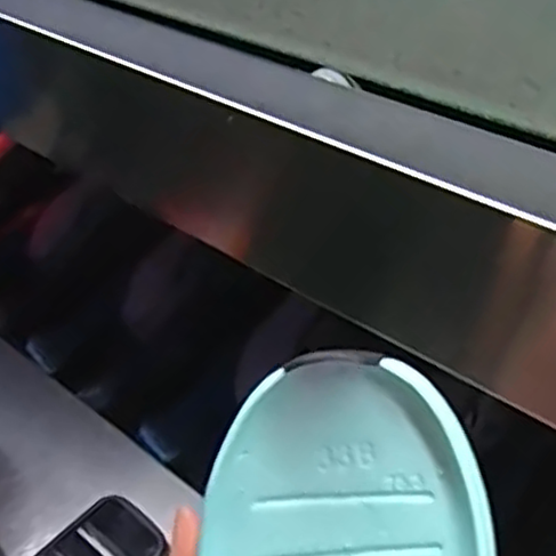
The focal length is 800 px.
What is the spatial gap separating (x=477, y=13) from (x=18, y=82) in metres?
0.858

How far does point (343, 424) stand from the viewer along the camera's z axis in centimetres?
24.7

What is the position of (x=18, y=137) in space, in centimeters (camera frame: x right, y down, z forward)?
(-38.0, -20.7, 117.8)

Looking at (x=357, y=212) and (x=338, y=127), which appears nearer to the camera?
(x=338, y=127)

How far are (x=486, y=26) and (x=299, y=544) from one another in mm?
264

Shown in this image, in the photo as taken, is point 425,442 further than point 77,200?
No

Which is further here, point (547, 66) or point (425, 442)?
point (547, 66)

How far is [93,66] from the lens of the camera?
109.7 cm

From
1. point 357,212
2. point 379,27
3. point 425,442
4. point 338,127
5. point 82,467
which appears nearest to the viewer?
point 425,442

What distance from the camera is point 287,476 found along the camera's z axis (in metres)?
0.254

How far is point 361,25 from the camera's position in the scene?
1.292 ft

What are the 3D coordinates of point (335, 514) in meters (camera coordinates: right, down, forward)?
(0.018, 0.073, 0.254)

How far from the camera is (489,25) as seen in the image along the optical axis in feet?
1.268

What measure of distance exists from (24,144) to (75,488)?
0.642 metres

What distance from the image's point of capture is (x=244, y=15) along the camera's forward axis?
16.86 inches

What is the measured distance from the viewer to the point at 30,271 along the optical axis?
3.388ft

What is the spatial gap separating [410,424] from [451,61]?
19.2cm

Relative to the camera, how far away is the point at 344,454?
0.250 m

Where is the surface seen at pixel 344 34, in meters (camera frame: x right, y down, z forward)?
(0.033, -0.121, 0.389)

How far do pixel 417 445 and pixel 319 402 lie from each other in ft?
0.106

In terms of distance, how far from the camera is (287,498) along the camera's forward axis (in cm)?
25.5

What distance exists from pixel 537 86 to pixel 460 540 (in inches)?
7.71

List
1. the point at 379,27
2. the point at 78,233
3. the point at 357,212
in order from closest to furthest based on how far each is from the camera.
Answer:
the point at 379,27 < the point at 357,212 < the point at 78,233
